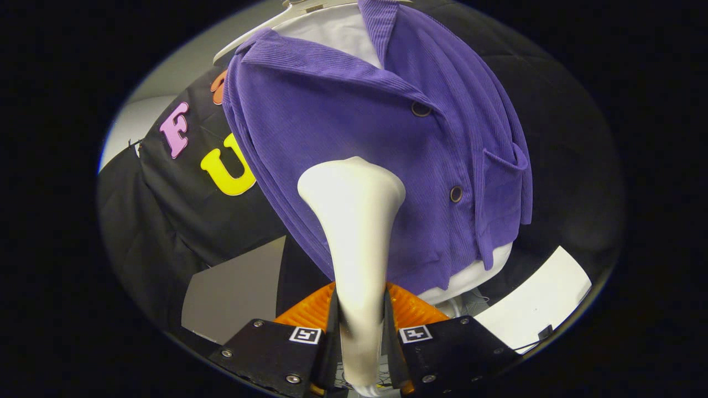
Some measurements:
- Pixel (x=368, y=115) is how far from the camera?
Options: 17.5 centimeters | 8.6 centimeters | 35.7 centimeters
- 17.5 centimeters
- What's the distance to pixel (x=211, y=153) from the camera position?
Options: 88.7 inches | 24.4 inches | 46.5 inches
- 24.4 inches
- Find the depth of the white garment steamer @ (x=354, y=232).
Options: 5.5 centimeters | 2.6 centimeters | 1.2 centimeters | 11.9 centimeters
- 11.9 centimeters
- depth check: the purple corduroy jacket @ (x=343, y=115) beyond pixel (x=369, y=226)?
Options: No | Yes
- Yes
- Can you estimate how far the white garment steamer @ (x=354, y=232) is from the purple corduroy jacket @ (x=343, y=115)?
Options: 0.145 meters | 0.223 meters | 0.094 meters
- 0.145 meters
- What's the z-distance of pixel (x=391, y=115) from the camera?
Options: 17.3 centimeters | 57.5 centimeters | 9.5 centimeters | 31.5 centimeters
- 17.3 centimeters
